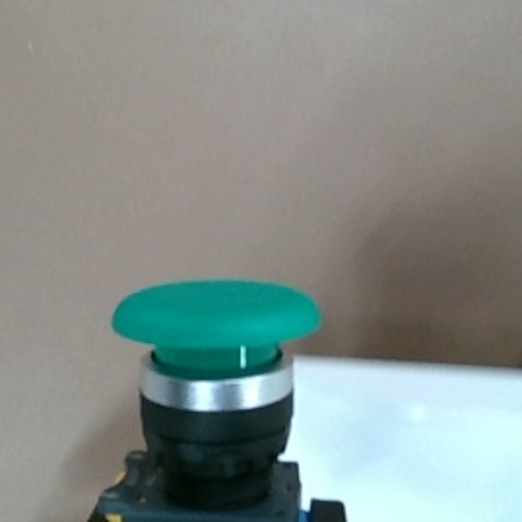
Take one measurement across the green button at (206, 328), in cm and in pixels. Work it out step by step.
Physical span: about 3.9 cm
Opposite edges: (115, 328), (315, 328)
Apparent span = 315 - 115 = 200 px
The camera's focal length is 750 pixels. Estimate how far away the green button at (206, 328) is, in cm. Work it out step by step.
Depth = focal length * physical span / apparent span = 750 * 3.9 / 200 = 14.6 cm
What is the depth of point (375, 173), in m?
0.42
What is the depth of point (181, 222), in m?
0.45
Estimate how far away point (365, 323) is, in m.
0.45
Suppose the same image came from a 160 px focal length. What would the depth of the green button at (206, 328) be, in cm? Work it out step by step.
Depth = focal length * physical span / apparent span = 160 * 3.9 / 200 = 3.1 cm
